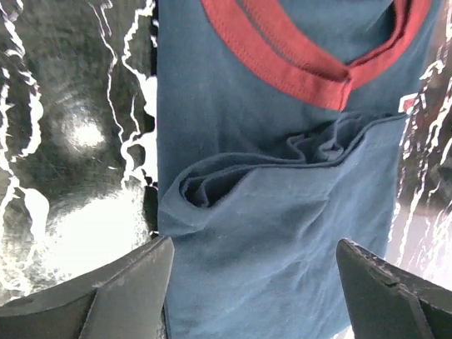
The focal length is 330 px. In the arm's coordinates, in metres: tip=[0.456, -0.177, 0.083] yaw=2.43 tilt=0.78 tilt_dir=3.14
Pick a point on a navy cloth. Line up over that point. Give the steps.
Navy cloth: at (270, 176)
Spot straight below the gripper: (209, 214)
Error right in the image ≈ 0.037 m
Error up in the image ≈ 0.017 m
Image right, in the arm's axes = (cos(yaw), sin(yaw)) = (cos(2.43), sin(2.43)) = (-0.757, 0.653)
Image up, in the arm's axes = (-sin(yaw), cos(yaw)) = (-0.653, -0.757)
Move = error right · image right + error up · image up = 0.037 · (-0.757, 0.653) + 0.017 · (-0.653, -0.757) = (-0.039, 0.011) m
New position = tip + move = (0.456, -0.177) + (-0.039, 0.011) = (0.417, -0.166) m
Length of the move = √((-0.039)² + 0.011²) = 0.041 m
Lined up to begin with (within 0.02 m)? 0.041 ≥ 0.02, so no
